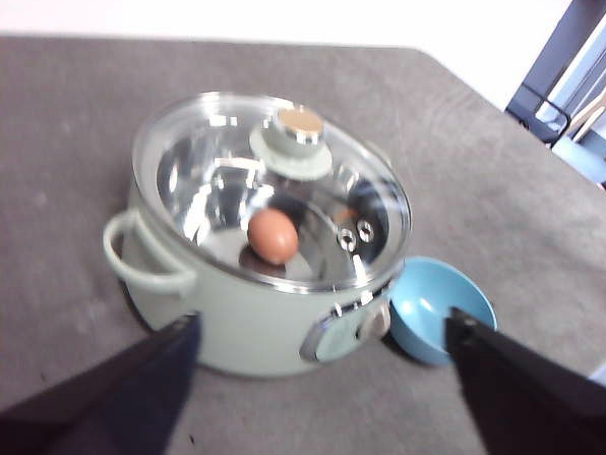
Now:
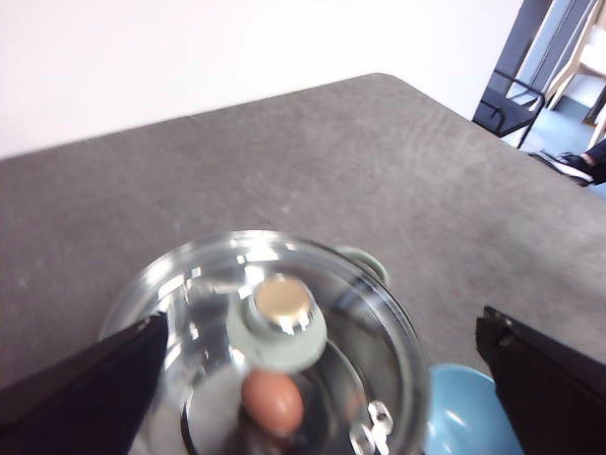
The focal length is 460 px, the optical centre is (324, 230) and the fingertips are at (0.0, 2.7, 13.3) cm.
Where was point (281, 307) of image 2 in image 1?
[298, 125]
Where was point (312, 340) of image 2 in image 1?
[317, 164]
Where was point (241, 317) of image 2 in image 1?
[263, 137]
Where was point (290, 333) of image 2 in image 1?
[302, 143]
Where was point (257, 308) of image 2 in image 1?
[279, 121]
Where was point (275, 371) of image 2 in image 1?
[284, 182]
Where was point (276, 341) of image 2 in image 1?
[289, 156]
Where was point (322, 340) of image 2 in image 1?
[327, 167]
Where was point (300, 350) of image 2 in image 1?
[306, 168]
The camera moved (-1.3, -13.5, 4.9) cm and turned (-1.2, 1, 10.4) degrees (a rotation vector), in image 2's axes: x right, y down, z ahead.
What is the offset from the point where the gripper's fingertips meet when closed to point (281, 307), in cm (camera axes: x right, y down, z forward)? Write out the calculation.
Same point in image 1: (298, 125)
Lens distortion: small
Corrected for the turn = (298, 125) rotated by (1.2, -1, -10.4) degrees = (270, 122)
Shift in y = 122 - 307 = -185 px
Pixels from centre = 122 - 230 = -108 px
Depth = (focal length * move down - pixels from centre * move ahead) / shift = (460 * (-13.5) - (-108) * 4.9) / (-185) = (-6210 - (-529.2)) / (-185) = -5680.8 / (-185) = 30.7 cm
Right of the camera = (x - centre x) * depth / focal length = (281 - 324) * 30.7 / 460 = -2.9 cm
Down from the camera = (y - centre y) * depth / focal length = (307 - 230) * 30.7 / 460 = 5.1 cm
Offset = (right, down, depth) - fingertips = (-2.9, 5.1, 30.7) - (0.0, 2.7, 13.3) = (-2.9, 2.4, 17.4) cm
Is that point where the fingertips would close? no
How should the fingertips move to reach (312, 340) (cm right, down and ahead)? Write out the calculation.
Same point in image 1: (317, 164)
Lens distortion: small
Corrected for the turn = (317, 164) rotated by (1.2, -1, -10.4) degrees = (296, 157)
Shift in y = 157 - 340 = -183 px
Pixels from centre = 157 - 230 = -73 px
Depth = (focal length * move down - pixels from centre * move ahead) / shift = (460 * (-13.5) - (-73) * 4.9) / (-183) = (-6210 - (-357.7)) / (-183) = -5852.3 / (-183) = 32.0 cm
Right of the camera = (x - centre x) * depth / focal length = (312 - 324) * 32.0 / 460 = -0.8 cm
Down from the camera = (y - centre y) * depth / focal length = (340 - 230) * 32.0 / 460 = 7.7 cm
Offset = (right, down, depth) - fingertips = (-0.8, 7.7, 32.0) - (0.0, 2.7, 13.3) = (-0.8, 5.0, 18.7) cm
Is that point where the fingertips would close? no
